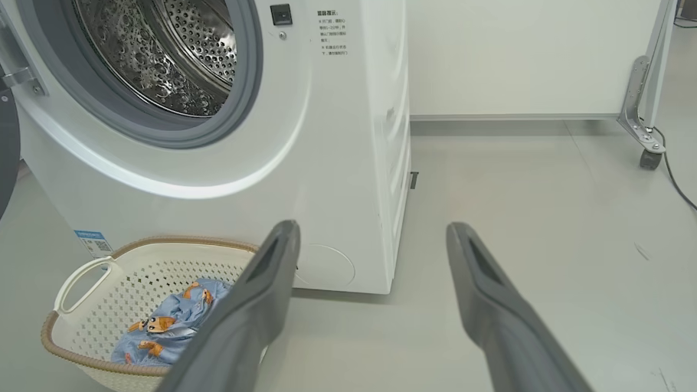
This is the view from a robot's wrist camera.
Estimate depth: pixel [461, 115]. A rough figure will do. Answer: roughly 109 cm
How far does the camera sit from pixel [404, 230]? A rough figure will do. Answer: roughly 82 cm
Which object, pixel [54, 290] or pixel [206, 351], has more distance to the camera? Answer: pixel [54, 290]
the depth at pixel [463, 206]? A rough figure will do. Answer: roughly 87 cm
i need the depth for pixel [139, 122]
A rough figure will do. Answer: roughly 56 cm
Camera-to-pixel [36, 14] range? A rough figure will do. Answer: roughly 49 cm
